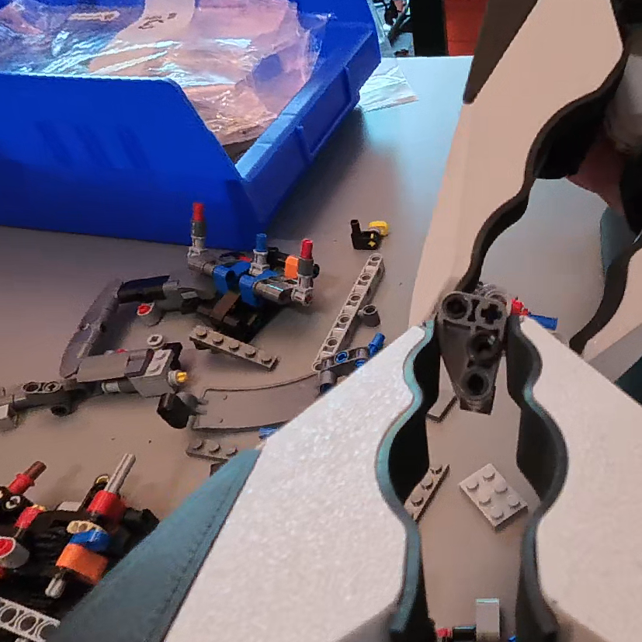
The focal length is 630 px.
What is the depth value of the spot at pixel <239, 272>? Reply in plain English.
The camera is separated from the spot at pixel <239, 272> by 33.6 cm.
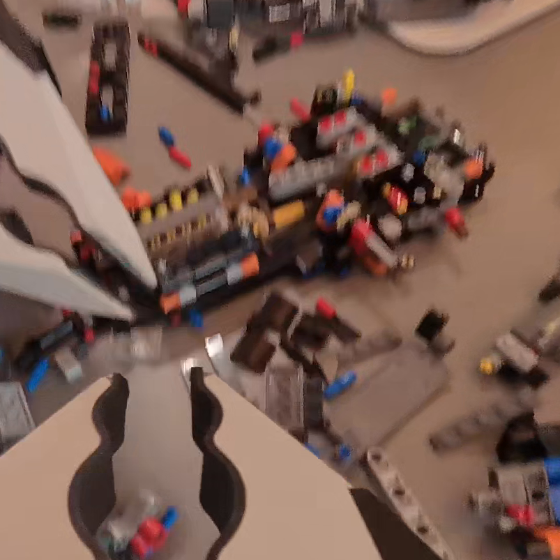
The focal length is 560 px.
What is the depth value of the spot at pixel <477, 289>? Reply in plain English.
The camera is separated from the spot at pixel <477, 289> by 28.9 cm.
